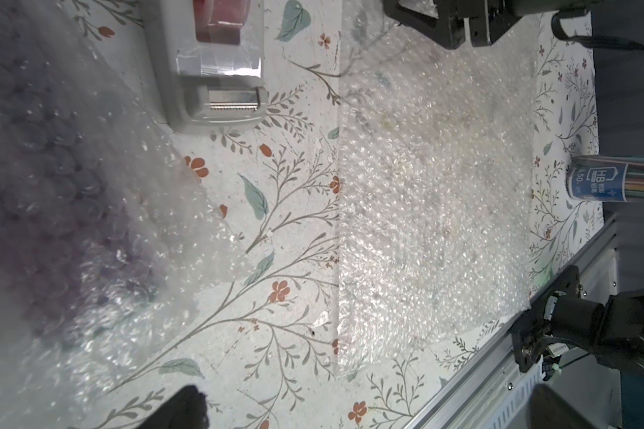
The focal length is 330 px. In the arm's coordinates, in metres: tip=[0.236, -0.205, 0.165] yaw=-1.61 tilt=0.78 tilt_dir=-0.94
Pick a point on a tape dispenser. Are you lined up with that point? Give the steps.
Tape dispenser: pixel (212, 21)
Spot straight below the gripper: (221, 294)
Offset right in the image ≈ -0.015 m
Offset up in the image ≈ 0.139 m
Image right, in the arm's axes = (cos(yaw), sin(yaw)) = (cos(-1.61), sin(-1.61)) = (-0.039, -0.999)
Image up, in the arm's axes = (-sin(yaw), cos(yaw)) = (0.999, -0.039)
Move = offset right × image right + offset up × image up = -0.015 × (-0.039, -0.999) + 0.139 × (0.999, -0.039) = (0.139, 0.010) m
New position = tip + move = (0.236, -0.205) + (0.139, 0.010) = (0.375, -0.195) m
Length of the move = √(0.139² + 0.010²) = 0.139 m
Lined up (within 0.02 m)? 0.139 ≥ 0.02, so no
